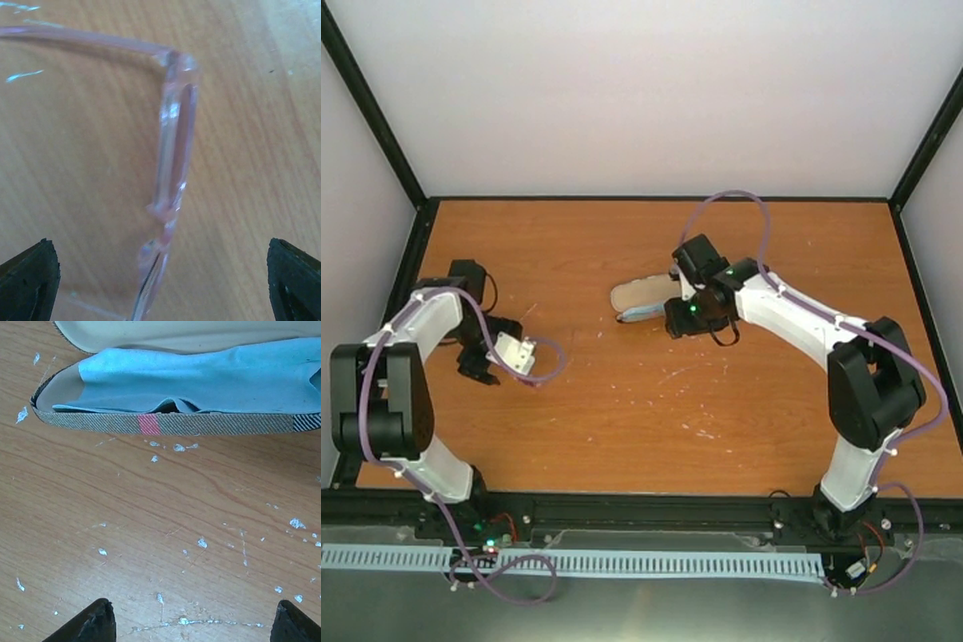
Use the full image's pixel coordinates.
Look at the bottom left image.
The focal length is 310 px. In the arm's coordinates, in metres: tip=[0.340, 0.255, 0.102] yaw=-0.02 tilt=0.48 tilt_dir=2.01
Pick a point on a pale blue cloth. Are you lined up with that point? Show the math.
Pale blue cloth: pixel (205, 375)
Where the gripper would land: (228, 552)
Gap right in the image ≈ -0.010 m
Gap up in the image ≈ 0.100 m
Image right, in the arm's axes = (cos(yaw), sin(yaw)) = (cos(-0.02), sin(-0.02)) = (1.000, -0.020)
Image up, in the arm's axes = (-sin(yaw), cos(yaw)) = (0.020, 1.000)
Move = gap right · image right + gap up · image up = -0.010 · (1.000, -0.020) + 0.100 · (0.020, 1.000) = (-0.008, 0.100) m
New position = tip + move = (0.340, 0.255) + (-0.008, 0.100) = (0.332, 0.355) m
Length of the move = √((-0.008)² + 0.100²) = 0.100 m
Lined up (within 0.02 m)? 0.100 ≥ 0.02, so no
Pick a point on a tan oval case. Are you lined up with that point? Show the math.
Tan oval case: pixel (197, 427)
Where the gripper would land: (228, 552)
Gap right in the image ≈ -0.007 m
Gap up in the image ≈ 0.066 m
Image right, in the arm's axes = (cos(yaw), sin(yaw)) = (cos(-0.02), sin(-0.02)) = (1.000, -0.020)
Image up, in the arm's axes = (-sin(yaw), cos(yaw)) = (0.020, 1.000)
Move = gap right · image right + gap up · image up = -0.007 · (1.000, -0.020) + 0.066 · (0.020, 1.000) = (-0.006, 0.066) m
New position = tip + move = (0.340, 0.255) + (-0.006, 0.066) = (0.334, 0.321) m
Length of the move = √((-0.006)² + 0.066²) = 0.066 m
Lined up (within 0.02 m)? 0.066 ≥ 0.02, so no
